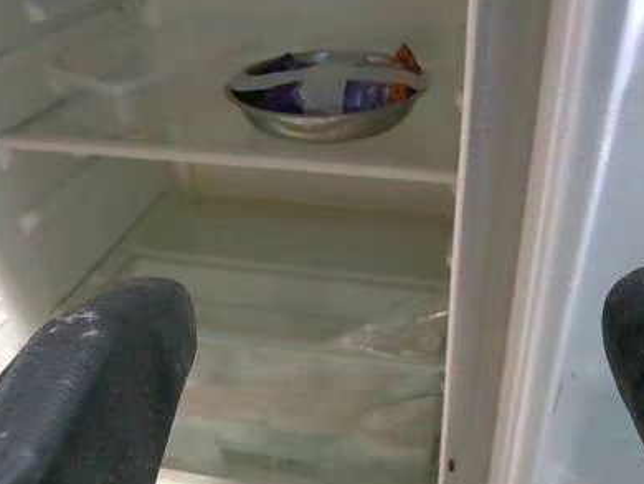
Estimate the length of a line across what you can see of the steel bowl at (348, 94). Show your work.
Physical size: about 14.6 cm
Opposite edges: (232, 102), (425, 90)
Size in pixels = sqrt((425 - 232)^2 + (102 - 90)^2) = 193 px
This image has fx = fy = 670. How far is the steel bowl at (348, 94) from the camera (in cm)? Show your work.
Depth = focal length * physical size / size in pixels = 670 * 14.6 / 193 = 50.7 cm
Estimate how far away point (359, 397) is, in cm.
58.0
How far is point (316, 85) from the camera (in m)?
0.51
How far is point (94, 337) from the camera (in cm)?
7.2
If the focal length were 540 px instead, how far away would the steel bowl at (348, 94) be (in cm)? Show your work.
Depth = focal length * physical size / size in pixels = 540 * 14.6 / 193 = 40.8 cm
